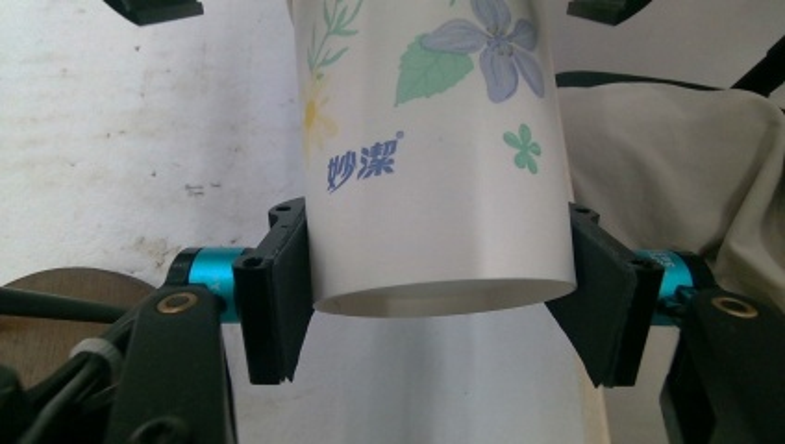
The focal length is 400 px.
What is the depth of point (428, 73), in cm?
6.4
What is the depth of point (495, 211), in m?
0.061
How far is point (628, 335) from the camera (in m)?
0.065
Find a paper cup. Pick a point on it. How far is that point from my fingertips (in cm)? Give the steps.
Where the fingertips would meet: pixel (426, 248), depth ≈ 11.4 cm
Paper cup: pixel (434, 143), depth ≈ 6.2 cm
Ahead = object depth - fingertip depth = 6.2 - 11.4 = -5.2 cm
Right of the fingertips ≈ -0.3 cm
Down from the fingertips ≈ -2.0 cm
Distance = √(ahead² + right² + down²) = √((-5.2)² + (-0.3)² + (-2.0)²) = 5.6 cm
